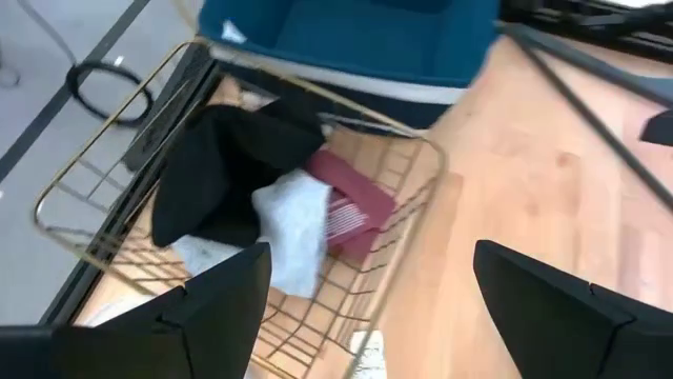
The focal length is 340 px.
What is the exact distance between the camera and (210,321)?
2.66 inches

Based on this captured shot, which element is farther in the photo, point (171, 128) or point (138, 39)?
point (138, 39)

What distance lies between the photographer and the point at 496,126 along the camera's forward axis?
17.83 inches

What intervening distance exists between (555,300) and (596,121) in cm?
49.8

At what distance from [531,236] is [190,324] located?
418 mm

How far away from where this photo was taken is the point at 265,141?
0.971 ft

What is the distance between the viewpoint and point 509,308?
8.8 centimetres

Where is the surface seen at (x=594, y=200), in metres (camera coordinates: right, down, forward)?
(0.313, 0.009, 0.413)

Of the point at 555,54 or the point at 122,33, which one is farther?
the point at 122,33

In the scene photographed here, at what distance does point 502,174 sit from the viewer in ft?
1.395

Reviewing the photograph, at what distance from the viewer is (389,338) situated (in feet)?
1.145

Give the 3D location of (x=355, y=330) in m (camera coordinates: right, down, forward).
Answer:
(0.017, 0.142, 0.351)

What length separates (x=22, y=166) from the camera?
142.5cm

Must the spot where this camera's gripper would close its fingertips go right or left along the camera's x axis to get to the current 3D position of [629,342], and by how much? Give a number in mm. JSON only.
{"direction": "right", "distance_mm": 38}

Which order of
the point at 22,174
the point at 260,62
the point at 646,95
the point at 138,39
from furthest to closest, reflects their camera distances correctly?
the point at 138,39, the point at 22,174, the point at 646,95, the point at 260,62

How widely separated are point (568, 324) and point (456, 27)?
44.4 cm

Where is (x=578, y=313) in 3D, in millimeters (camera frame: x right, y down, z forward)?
(47, 23, 66)

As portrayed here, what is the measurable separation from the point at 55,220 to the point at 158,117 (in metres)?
1.201

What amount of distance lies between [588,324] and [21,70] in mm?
2304

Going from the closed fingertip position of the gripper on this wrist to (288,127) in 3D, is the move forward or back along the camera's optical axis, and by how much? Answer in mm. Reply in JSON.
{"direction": "forward", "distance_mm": 189}

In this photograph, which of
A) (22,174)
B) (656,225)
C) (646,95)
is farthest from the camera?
(22,174)

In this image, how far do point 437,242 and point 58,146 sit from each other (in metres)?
1.730

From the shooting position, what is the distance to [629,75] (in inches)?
18.97

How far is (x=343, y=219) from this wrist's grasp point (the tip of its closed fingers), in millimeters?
217

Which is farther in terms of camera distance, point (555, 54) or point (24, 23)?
point (24, 23)

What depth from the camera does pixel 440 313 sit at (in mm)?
360

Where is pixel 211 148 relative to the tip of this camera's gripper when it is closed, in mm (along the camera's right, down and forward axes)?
(-116, -56, 173)
